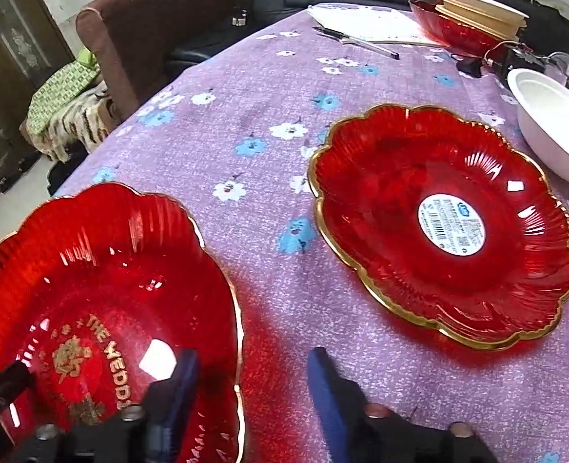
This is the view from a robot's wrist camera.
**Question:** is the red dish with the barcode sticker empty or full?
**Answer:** empty, just the sticker

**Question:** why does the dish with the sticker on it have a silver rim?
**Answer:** its rim is gold, not silver

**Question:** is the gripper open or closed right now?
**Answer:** it's open, with its fingers spread apart.

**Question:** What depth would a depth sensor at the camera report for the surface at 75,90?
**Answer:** 142.6 cm.

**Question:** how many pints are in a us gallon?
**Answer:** 8 pints

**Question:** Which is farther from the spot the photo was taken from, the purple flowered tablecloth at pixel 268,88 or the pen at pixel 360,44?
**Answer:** The pen.

